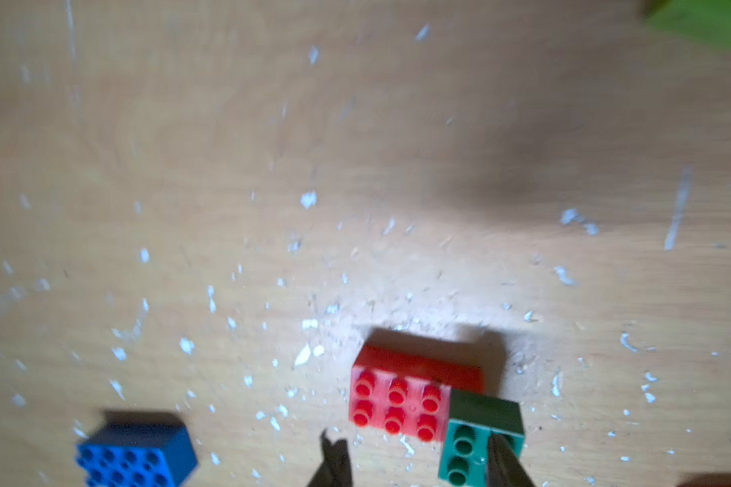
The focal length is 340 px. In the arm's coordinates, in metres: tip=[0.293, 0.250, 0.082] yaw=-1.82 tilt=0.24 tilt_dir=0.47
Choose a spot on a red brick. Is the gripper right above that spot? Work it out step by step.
Red brick: pixel (408, 403)
Spot straight below the gripper: (436, 327)
Error right in the image ≈ -0.011 m
Error up in the image ≈ -0.027 m
Image right, in the arm's axes = (cos(yaw), sin(yaw)) = (cos(-1.82), sin(-1.82)) = (-0.247, -0.969)
Image up, in the arm's axes = (-sin(yaw), cos(yaw)) = (0.969, -0.247)
Move = error right · image right + error up · image up = -0.011 · (-0.247, -0.969) + (-0.027) · (0.969, -0.247) = (-0.023, 0.017) m
New position = tip + move = (0.293, 0.250) + (-0.023, 0.017) = (0.270, 0.267) m
Length of the move = √((-0.023)² + 0.017²) = 0.029 m
Lined up (within 0.02 m)? 0.029 ≥ 0.02, so no
